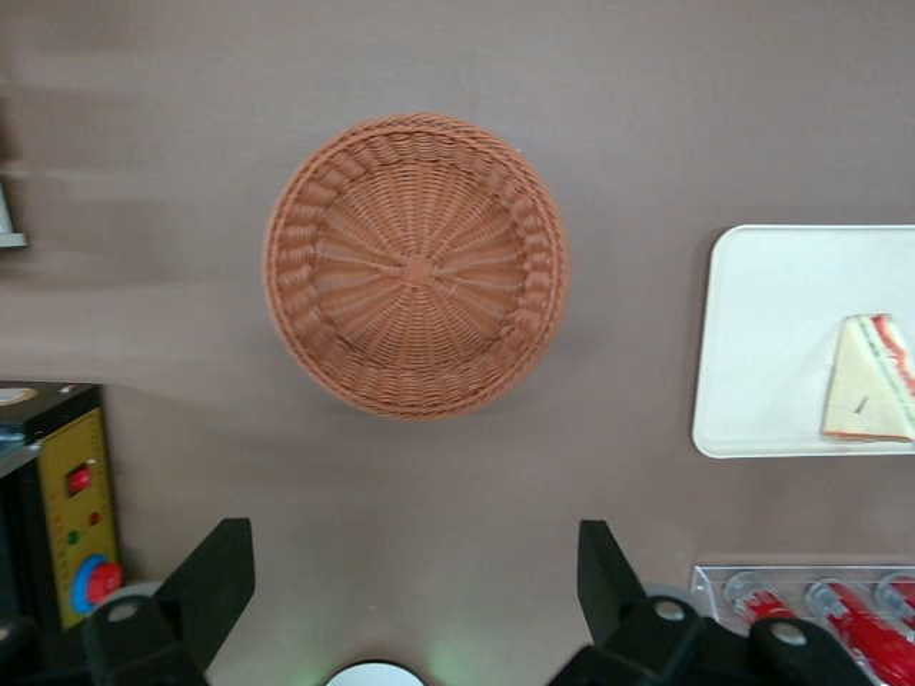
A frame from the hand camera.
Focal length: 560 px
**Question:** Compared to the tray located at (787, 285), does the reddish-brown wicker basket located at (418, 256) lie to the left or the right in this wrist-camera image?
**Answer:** left

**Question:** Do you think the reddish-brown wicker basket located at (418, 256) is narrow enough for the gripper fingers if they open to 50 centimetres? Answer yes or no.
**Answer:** yes

